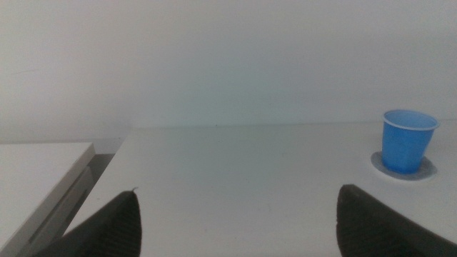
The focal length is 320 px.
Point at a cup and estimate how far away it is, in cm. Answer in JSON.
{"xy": [408, 140], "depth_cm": 44.2}
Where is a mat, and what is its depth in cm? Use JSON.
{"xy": [427, 170], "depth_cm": 47.2}
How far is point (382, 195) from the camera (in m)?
0.43
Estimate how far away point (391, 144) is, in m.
0.46
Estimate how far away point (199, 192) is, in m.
0.45
